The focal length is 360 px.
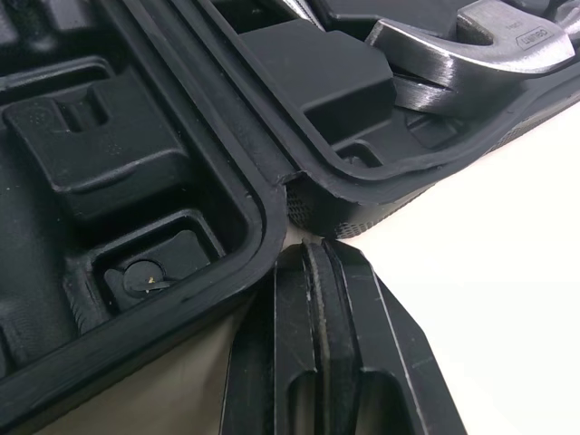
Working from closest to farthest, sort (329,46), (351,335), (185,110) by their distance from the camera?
(351,335), (185,110), (329,46)

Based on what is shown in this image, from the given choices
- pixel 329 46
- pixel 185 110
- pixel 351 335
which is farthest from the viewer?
pixel 329 46

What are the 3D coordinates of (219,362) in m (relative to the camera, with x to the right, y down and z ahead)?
(-0.016, 0.033, 0.081)

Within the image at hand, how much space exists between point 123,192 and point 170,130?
1.8cm

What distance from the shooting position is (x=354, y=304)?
0.218 feet

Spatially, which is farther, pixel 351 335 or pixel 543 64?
pixel 543 64

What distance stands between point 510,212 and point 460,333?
0.045m

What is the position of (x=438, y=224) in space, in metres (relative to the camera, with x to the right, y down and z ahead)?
(0.043, 0.001, 0.103)

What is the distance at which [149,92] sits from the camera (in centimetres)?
8.7

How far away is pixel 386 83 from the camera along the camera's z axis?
101mm

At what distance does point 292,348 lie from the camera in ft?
0.195

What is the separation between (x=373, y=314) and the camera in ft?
0.212

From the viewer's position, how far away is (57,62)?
3.91 inches

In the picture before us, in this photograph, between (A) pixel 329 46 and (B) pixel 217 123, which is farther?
(A) pixel 329 46

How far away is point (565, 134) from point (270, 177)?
120 millimetres

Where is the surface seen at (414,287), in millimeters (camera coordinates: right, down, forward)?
(32, 18, 92)

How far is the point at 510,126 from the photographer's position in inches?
3.66

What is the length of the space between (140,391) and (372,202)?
64 mm

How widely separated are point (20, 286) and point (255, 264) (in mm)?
48

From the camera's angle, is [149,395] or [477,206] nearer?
[149,395]

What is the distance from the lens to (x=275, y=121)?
8.2cm

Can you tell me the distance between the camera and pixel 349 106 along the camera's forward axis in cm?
9.8

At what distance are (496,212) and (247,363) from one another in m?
0.087
